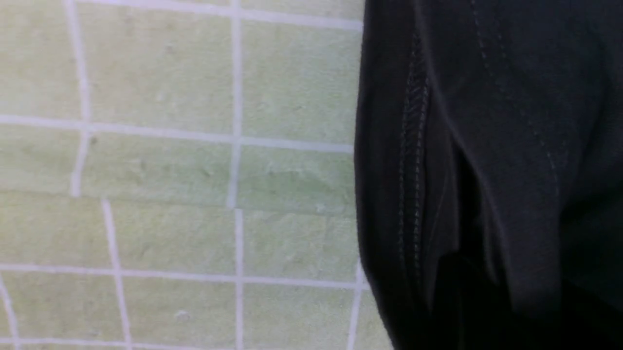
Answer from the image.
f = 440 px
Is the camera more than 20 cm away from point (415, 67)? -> no
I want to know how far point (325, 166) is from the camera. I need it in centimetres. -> 15.1 cm
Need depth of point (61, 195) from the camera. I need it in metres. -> 0.156 m
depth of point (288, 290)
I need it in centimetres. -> 17.7 cm
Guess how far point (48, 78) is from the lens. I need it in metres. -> 0.135 m
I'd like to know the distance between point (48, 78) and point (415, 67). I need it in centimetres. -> 11.0 cm
